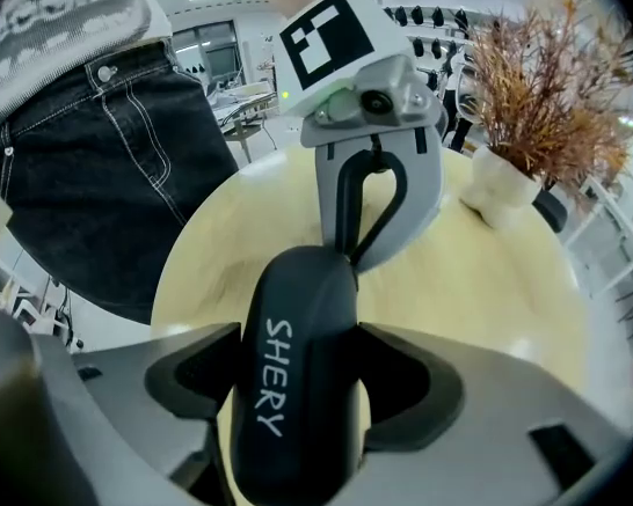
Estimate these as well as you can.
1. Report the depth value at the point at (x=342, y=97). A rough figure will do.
9 centimeters.
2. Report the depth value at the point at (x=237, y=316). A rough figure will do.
14 centimeters.
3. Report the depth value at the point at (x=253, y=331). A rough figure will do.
10 centimeters.
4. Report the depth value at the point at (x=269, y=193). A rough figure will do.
23 centimeters.
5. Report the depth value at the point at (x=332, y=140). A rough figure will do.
11 centimeters.
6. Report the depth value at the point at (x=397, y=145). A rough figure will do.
9 centimeters.
